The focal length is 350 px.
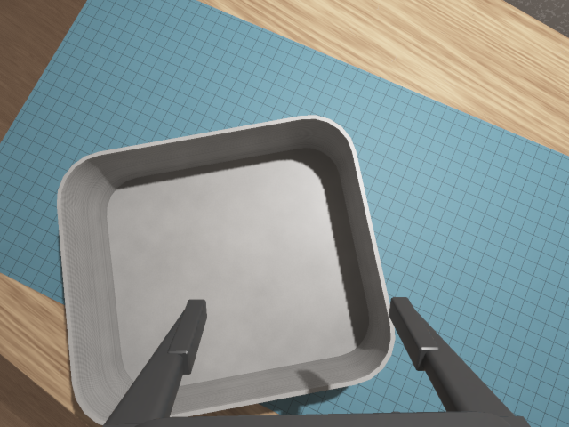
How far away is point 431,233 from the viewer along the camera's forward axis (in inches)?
12.12

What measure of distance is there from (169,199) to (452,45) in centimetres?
30.2

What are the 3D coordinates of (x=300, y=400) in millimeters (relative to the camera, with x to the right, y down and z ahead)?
(13, 153, 289)

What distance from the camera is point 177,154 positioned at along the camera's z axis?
27.8cm

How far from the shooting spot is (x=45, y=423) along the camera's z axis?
1145 mm

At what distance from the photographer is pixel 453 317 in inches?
11.69

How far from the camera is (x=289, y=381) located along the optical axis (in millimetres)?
250

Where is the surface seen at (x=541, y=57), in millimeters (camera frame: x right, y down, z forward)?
(243, -148, 333)

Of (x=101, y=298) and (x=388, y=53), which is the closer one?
(x=101, y=298)

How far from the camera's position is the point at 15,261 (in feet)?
1.012

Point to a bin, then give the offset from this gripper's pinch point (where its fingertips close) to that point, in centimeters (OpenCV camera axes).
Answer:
(232,249), offset (-5.1, -0.8, 15.8)

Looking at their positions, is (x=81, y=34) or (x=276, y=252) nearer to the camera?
(x=276, y=252)

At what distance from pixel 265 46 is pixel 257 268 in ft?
0.686

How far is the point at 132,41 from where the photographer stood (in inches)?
13.35

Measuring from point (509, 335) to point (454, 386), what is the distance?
24.2cm

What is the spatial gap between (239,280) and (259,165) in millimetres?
102

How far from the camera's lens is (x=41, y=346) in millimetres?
299
